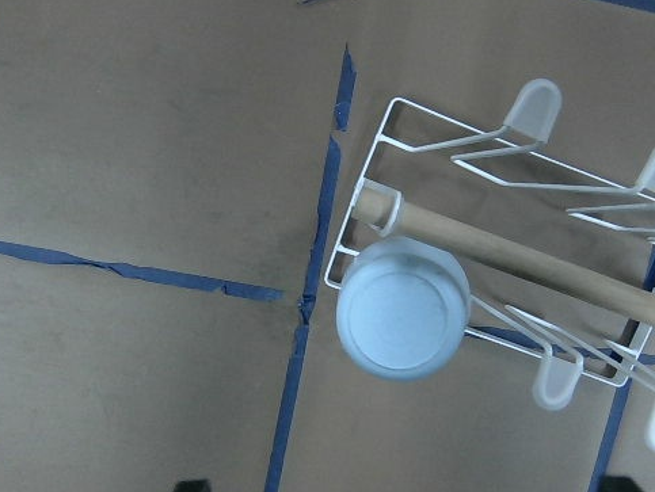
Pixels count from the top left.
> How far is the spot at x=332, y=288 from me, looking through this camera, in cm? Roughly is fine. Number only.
44
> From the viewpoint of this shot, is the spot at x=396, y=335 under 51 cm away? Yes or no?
Yes.
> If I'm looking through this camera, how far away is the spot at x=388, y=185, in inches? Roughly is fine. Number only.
17
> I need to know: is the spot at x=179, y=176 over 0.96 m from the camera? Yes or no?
No.
